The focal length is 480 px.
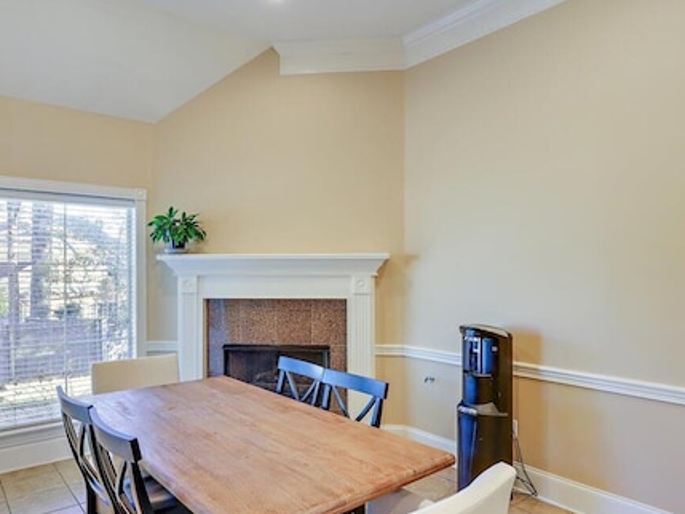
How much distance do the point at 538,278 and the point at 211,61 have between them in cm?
295

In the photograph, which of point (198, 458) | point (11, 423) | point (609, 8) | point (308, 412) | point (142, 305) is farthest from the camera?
point (142, 305)

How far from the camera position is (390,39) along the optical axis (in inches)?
147

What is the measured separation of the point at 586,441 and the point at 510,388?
50 centimetres

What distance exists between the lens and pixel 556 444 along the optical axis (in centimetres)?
288

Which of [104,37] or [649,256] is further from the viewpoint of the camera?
[104,37]

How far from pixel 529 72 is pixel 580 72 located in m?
0.32

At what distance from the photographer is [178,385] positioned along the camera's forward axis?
268cm

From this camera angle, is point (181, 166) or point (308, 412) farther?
point (181, 166)

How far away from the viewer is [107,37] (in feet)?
11.0

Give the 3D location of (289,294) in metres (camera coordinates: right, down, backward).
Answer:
(-0.42, 0.30, -3.79)

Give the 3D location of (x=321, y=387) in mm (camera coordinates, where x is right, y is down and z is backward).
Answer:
(-116, 714, -2599)

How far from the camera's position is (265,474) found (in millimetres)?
1520

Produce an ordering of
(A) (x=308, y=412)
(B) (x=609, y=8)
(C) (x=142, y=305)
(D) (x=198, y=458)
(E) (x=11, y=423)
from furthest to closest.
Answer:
(C) (x=142, y=305) > (E) (x=11, y=423) > (B) (x=609, y=8) > (A) (x=308, y=412) > (D) (x=198, y=458)

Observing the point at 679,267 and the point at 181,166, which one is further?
the point at 181,166

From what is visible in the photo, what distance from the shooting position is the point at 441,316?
11.5ft

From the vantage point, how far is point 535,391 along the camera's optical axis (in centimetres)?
297

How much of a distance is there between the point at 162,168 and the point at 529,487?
3.65 m

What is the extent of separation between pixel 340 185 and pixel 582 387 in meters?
2.18

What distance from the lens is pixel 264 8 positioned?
10.9 ft

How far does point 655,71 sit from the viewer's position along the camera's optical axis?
8.35 ft

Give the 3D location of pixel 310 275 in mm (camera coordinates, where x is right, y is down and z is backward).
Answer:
(-255, 149, -3765)

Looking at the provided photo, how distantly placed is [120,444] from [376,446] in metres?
0.88
